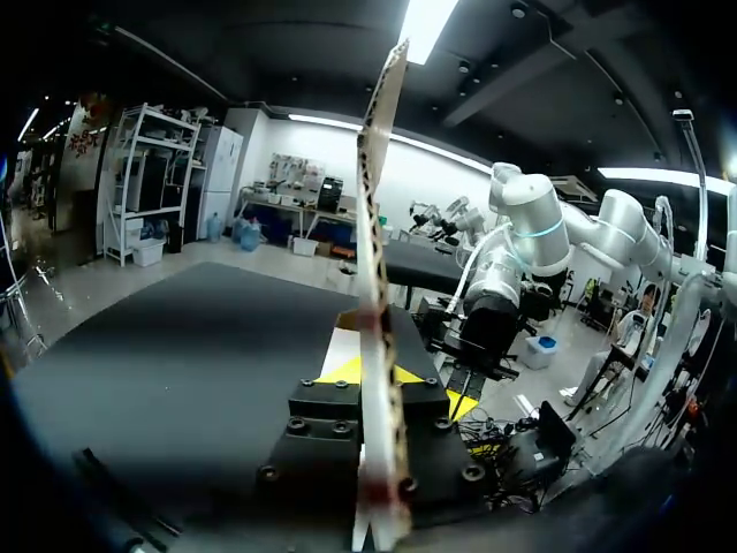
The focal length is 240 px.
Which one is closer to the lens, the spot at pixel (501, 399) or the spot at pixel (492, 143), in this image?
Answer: The spot at pixel (501, 399).
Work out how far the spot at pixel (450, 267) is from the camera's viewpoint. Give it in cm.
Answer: 162 centimeters.
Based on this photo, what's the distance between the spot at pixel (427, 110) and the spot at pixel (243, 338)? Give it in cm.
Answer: 506 centimeters.
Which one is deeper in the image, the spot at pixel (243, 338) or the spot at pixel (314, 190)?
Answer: The spot at pixel (314, 190).
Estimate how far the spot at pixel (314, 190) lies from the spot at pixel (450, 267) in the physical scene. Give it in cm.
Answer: 383 centimeters.
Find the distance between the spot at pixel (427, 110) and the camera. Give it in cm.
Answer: 397 centimeters.
